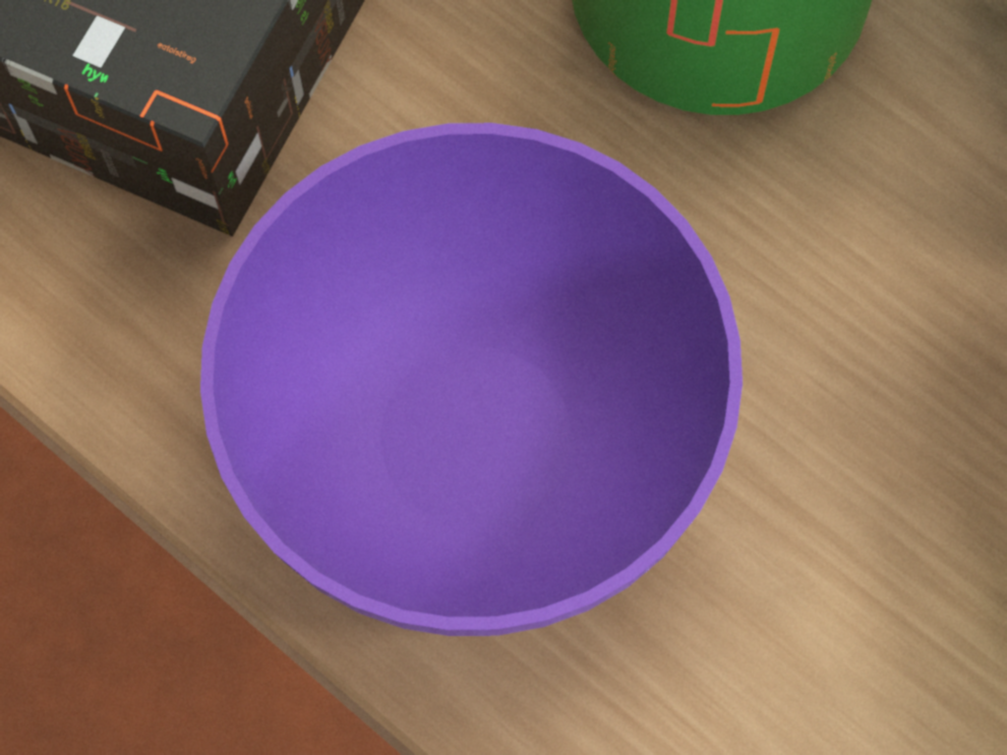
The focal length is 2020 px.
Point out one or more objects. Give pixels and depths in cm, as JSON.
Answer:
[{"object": "bowl", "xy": [471, 378], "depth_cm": 54.1}]

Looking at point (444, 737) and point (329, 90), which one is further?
point (329, 90)

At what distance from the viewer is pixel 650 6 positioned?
0.525m

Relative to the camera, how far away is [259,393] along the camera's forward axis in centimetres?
51.4

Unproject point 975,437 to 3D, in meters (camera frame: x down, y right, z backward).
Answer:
(0.016, 0.126, -0.539)

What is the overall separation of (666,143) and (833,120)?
0.048m

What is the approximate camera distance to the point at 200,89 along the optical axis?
51.3 cm

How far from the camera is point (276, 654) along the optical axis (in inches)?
56.86

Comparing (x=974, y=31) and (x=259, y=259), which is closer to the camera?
(x=259, y=259)

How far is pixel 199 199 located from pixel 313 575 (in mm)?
127

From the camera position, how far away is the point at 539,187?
52.2 centimetres

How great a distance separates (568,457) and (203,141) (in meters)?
0.125

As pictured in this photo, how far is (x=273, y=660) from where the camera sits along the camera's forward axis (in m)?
1.443

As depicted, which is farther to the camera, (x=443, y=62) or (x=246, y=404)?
(x=443, y=62)

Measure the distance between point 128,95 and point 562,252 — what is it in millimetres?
119

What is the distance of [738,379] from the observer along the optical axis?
48.4 cm

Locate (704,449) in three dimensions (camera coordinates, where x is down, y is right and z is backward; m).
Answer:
(0.018, 0.049, -0.496)

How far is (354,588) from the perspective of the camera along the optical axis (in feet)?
1.613
